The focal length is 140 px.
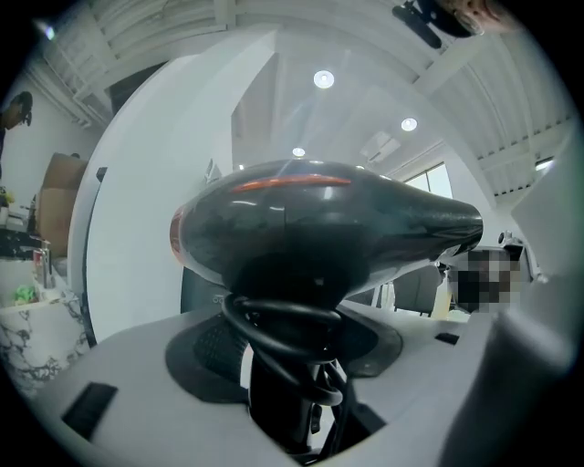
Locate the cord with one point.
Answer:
[286, 347]

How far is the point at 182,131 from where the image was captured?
267 millimetres

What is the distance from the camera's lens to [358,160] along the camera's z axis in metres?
5.364

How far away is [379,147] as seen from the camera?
436.6 cm

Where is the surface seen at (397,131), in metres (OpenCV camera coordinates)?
(3.761, -3.616, 3.488)

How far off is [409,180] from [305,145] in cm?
484.4

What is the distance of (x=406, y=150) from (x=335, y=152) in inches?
116.30

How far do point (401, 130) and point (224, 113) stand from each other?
19.538 ft

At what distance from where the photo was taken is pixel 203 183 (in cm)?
46.4

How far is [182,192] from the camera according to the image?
35.8 centimetres

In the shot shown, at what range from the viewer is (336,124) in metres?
4.366

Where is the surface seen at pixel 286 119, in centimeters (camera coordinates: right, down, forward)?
(-21.5, -467.7, 466.2)

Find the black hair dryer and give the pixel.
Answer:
(319, 238)

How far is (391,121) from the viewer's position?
3328mm

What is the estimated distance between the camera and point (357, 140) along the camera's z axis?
15.144 feet

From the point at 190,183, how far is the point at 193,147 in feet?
0.394

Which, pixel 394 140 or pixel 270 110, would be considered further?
pixel 270 110

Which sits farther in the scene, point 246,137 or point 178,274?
point 246,137

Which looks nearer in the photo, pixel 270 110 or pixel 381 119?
pixel 381 119
